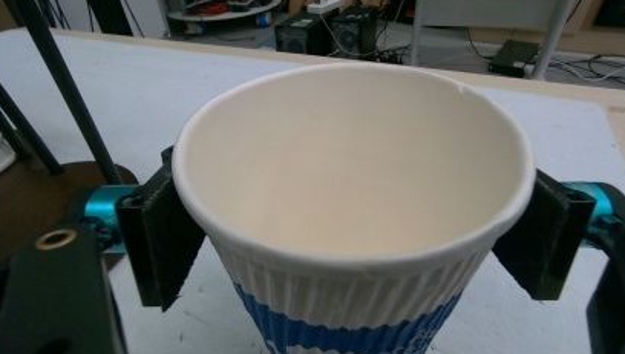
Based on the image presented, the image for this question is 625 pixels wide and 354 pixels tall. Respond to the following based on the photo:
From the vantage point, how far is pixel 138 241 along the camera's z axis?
0.07 meters

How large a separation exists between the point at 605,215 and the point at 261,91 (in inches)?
3.55

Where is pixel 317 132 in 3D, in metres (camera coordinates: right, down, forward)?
(0.002, -0.014, 0.103)

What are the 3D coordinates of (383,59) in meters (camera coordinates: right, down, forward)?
(0.418, -0.692, 1.946)

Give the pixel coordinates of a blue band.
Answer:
[354, 339]

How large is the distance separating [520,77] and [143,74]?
1.93 meters

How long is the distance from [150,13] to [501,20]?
2.03 meters

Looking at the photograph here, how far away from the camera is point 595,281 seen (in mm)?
143

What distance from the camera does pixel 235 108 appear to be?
92mm

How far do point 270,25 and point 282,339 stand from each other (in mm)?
2993

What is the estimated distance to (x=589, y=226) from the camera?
0.07 metres

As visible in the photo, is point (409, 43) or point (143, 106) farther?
point (409, 43)

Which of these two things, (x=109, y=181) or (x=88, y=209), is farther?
(x=109, y=181)

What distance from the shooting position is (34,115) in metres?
0.29

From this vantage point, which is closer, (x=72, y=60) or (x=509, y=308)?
(x=509, y=308)

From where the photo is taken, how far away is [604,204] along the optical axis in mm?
75

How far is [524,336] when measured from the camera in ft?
0.41

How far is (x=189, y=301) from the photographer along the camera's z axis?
144 millimetres
